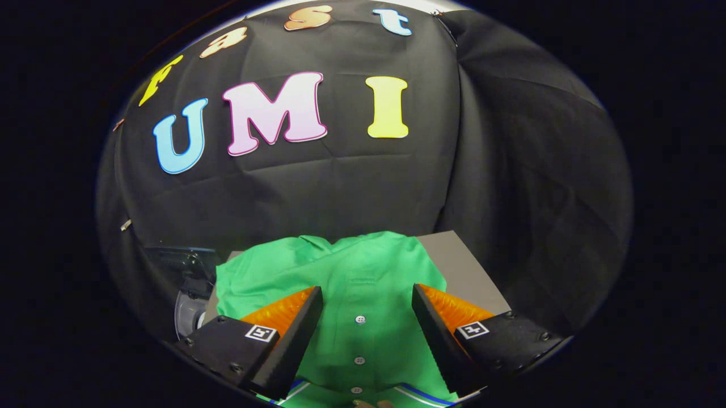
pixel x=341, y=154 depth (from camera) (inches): 23.7
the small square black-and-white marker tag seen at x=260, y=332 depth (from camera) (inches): 2.4
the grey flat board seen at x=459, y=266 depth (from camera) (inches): 8.1
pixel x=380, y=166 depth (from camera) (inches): 25.8
